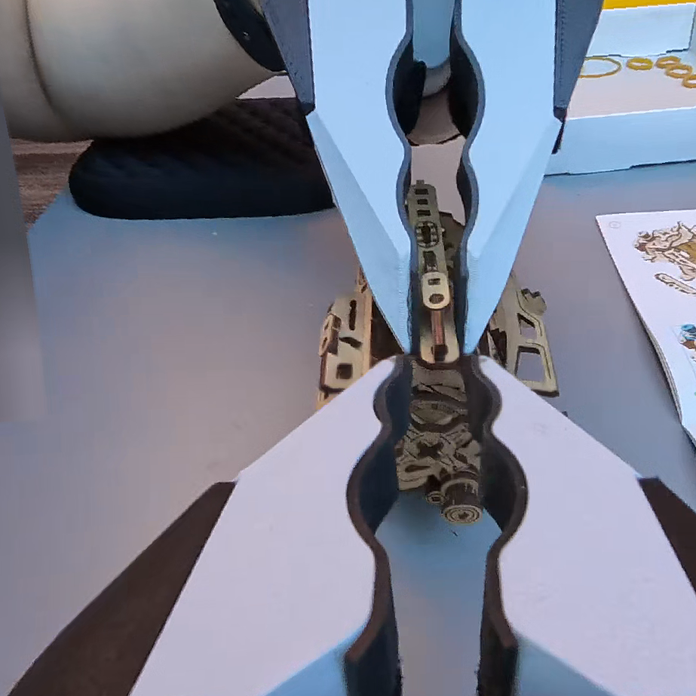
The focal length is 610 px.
d(the point at (591, 184), the model at pixel (530, 348)) ... 8.8 inches.
deeper object, the point at (264, 344) vs the point at (393, 578) ... The point at (264, 344).
closer one (the point at (192, 393), the model at pixel (530, 348)) ... The model at pixel (530, 348).
